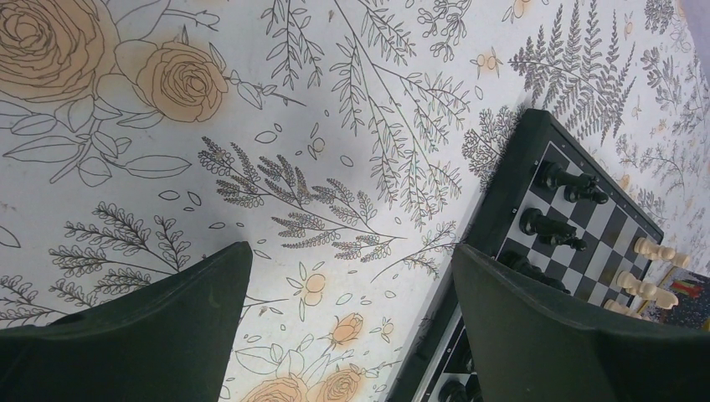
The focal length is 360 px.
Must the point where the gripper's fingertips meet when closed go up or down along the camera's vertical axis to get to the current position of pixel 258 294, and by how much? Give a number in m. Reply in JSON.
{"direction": "down", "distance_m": 0.021}

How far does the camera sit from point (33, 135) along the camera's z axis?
0.351 feet

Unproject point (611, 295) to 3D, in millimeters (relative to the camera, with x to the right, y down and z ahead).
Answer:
(246, 87, 344)

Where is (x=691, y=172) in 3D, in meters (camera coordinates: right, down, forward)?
(0.390, -0.037, 0.415)

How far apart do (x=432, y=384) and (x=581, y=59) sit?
0.24 metres

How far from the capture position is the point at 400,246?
0.20m

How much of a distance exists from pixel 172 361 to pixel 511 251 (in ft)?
0.67

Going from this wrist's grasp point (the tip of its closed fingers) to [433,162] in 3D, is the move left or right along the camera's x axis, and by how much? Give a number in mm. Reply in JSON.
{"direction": "right", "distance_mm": 44}

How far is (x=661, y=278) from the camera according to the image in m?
0.46

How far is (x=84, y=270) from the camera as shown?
0.405 ft

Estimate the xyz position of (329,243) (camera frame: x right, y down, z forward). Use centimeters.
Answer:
(-1.3, 1.9, 17.4)

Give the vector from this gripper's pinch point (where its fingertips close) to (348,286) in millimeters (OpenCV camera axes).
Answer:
(-2, 24, 38)

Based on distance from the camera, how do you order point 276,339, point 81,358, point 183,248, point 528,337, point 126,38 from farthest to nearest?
point 276,339
point 183,248
point 126,38
point 528,337
point 81,358

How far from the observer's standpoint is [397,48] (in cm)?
16.4

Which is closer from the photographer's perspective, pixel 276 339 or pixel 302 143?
pixel 302 143

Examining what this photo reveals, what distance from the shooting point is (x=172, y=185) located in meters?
0.13

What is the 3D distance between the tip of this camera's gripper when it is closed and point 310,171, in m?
0.04

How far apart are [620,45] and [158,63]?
30.5cm

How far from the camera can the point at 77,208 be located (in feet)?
0.39

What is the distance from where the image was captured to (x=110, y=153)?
0.387ft

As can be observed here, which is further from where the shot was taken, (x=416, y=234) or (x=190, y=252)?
(x=416, y=234)

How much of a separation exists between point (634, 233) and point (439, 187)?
25.1 centimetres

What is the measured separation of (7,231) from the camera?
110 millimetres

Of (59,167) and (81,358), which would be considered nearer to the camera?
(81,358)

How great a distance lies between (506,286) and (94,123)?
13.4cm

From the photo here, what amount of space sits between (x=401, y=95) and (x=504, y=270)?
0.324 feet

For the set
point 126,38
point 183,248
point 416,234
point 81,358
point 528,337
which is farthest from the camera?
point 416,234
